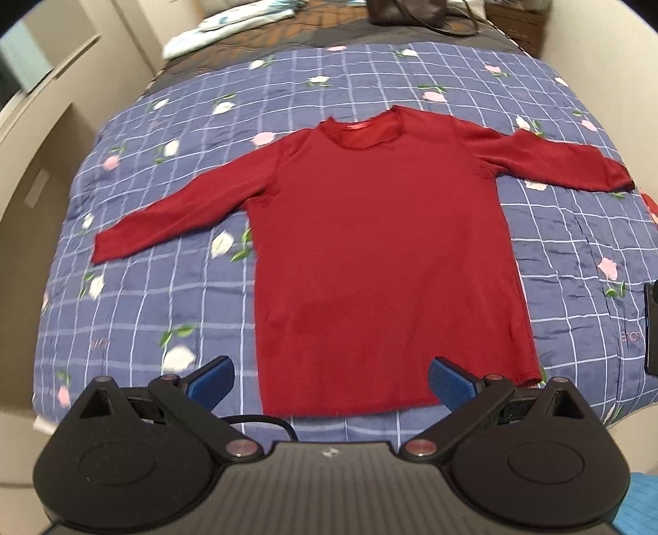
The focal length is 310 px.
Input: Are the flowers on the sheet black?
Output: No, they're white and pink.
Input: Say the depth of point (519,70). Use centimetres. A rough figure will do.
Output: 57 cm
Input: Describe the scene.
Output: A red long-sleeved top is spread out flat on a blue bedsheet with a white grid and flower pattern. A dark bag and some folded fabric are at the far end. Black gripper parts with blue pads are visible at the bottom.
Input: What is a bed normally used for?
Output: It is used for sleeping or resting.
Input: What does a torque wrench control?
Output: How tightly a fastener is turned.
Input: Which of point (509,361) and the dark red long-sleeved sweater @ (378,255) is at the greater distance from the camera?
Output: the dark red long-sleeved sweater @ (378,255)
